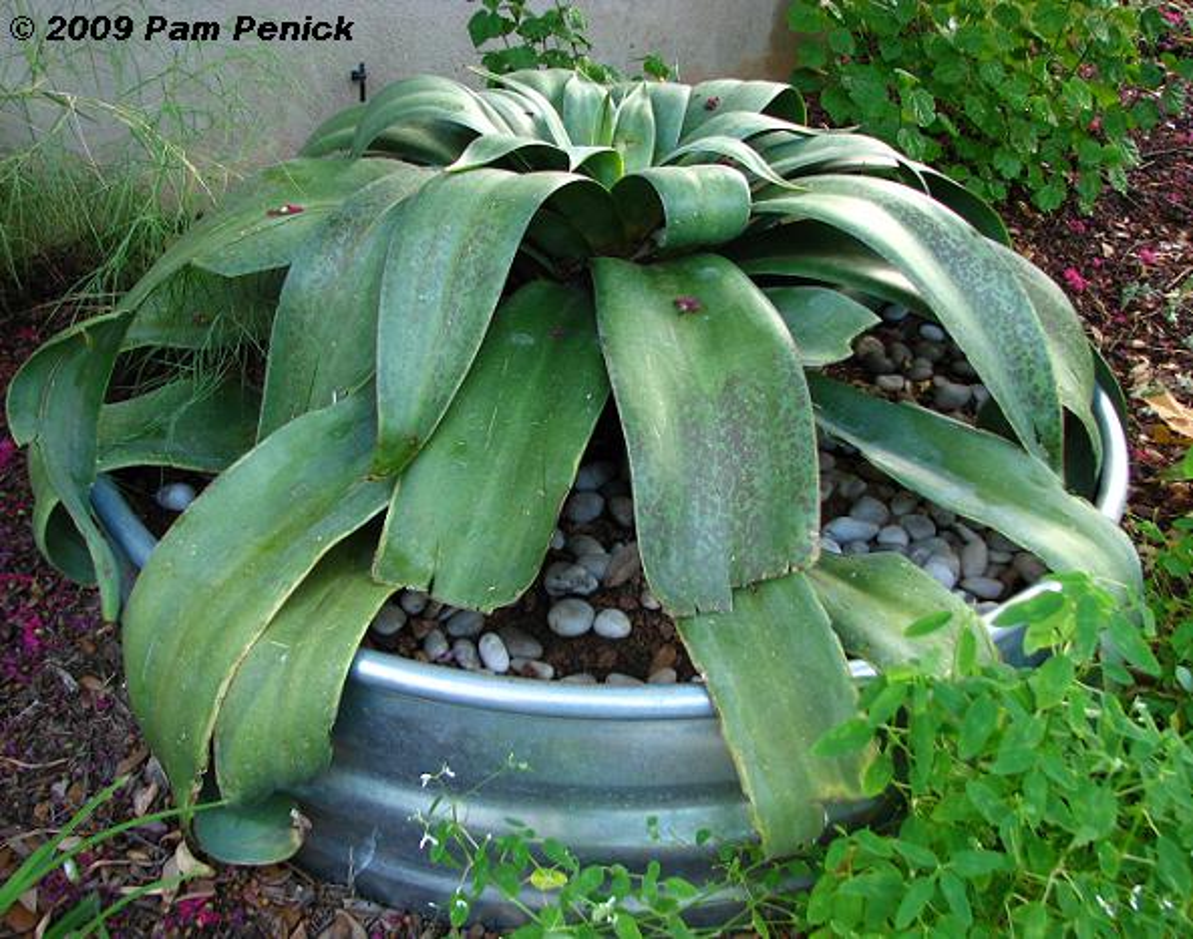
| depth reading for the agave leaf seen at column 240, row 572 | 1.8 meters |
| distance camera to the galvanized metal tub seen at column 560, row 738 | 1.7 meters |
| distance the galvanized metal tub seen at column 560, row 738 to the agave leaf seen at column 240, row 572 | 0.3 meters |
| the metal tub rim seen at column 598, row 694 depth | 1.7 meters |
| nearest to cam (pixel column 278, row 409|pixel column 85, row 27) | pixel column 278, row 409 |
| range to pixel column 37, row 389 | 2.0 meters |
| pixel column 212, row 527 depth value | 1.8 meters |
